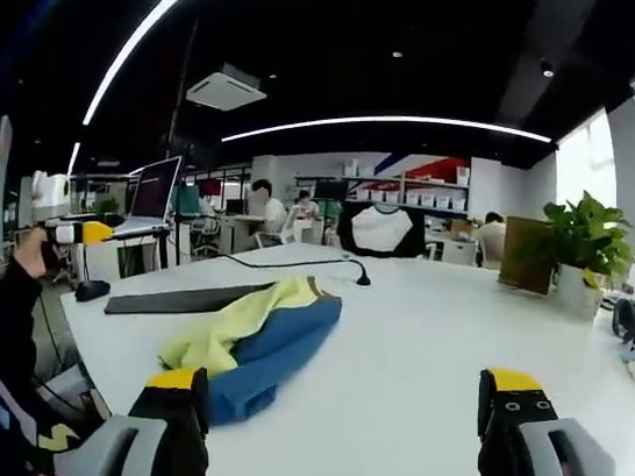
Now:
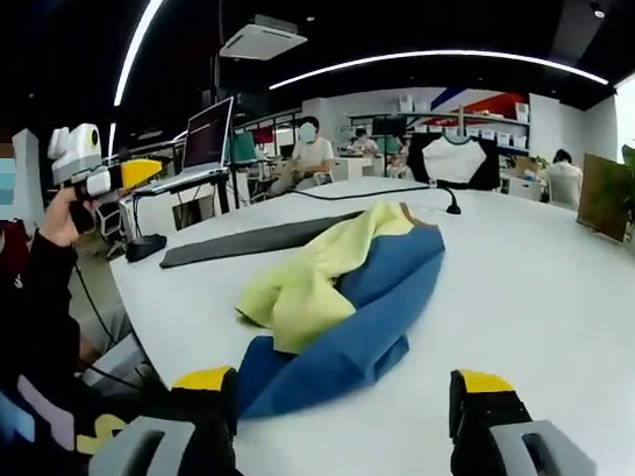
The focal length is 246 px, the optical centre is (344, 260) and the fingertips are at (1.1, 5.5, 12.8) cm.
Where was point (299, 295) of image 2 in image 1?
[200, 351]
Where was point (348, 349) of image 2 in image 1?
[226, 392]
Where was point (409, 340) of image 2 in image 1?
[280, 389]
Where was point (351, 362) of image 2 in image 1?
[227, 400]
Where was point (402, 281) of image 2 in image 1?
[285, 345]
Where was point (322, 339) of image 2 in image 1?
[211, 383]
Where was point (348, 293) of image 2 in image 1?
[238, 353]
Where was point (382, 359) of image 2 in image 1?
[252, 400]
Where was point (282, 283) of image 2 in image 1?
[190, 341]
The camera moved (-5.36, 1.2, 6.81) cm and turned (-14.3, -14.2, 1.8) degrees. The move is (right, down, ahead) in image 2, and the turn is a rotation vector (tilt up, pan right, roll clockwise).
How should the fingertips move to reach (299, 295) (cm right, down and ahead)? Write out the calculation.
In image 1: (200, 351)
Lens distortion: too large to triangulate
Depth ~ 18.4 cm
Right of the camera = (x - centre x) * depth / focal length = (299 - 344) * 18.4 / 246 = -3.4 cm
Down from the camera = (y - centre y) * depth / focal length = (295 - 260) * 18.4 / 246 = 2.6 cm
From the fingertips = (right, down, depth) - fingertips = (-3.4, 2.6, 18.4) - (1.1, 5.5, 12.8) = (-4.5, -2.9, 5.6) cm
Between the fingers? no
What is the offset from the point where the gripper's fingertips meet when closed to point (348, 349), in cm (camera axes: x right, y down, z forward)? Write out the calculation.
In image 1: (226, 392)
Lens distortion: too large to triangulate
Depth ~ 14.7 cm
Right of the camera ~ 0.2 cm
Down from the camera ~ 5.6 cm
From the fingertips = (right, down, depth) - fingertips = (0.2, 5.6, 14.7) - (1.1, 5.5, 12.8) = (-0.9, 0.1, 1.9) cm
Between the fingers? no
